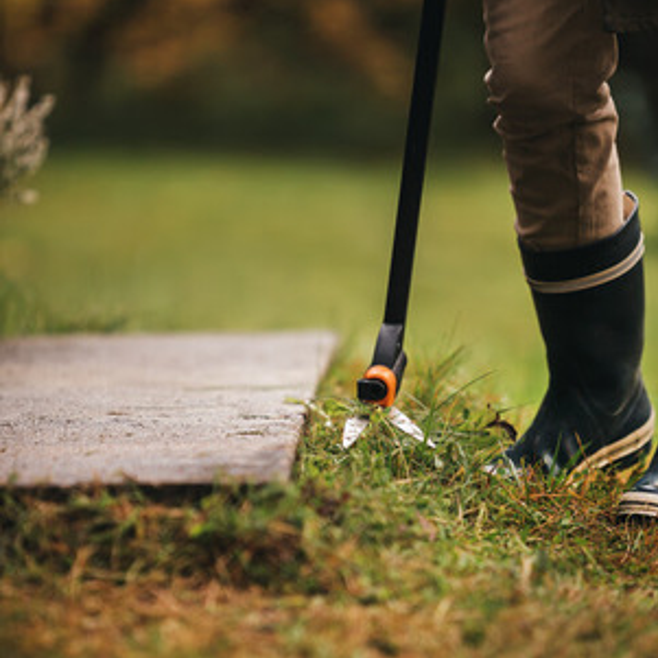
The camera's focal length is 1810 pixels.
At what distance from the camera does the spot at pixel (202, 650) appear?
Answer:
1.48 m.
what is distance between the boot sole @ (621, 449) and the black tool handle @ (420, 112)
Answer:
0.45 m.
How far does the black rubber boot @ (589, 357) lie from the point of view of this shot?
Answer:
2.02 m.
Am I right that the boot sole @ (621, 449) is closer to the camera than the spot at pixel (103, 484), or not?
Answer:
No.
Let me know the depth of the black tool handle.
Answer:
1.93 m.
Estimate the distance from the camera to the spot at pixel (377, 519).
Answer:
1.66 m.
Estimate how far from the lens the spot at pixel (488, 492) is.
Answer:
1.82 m.
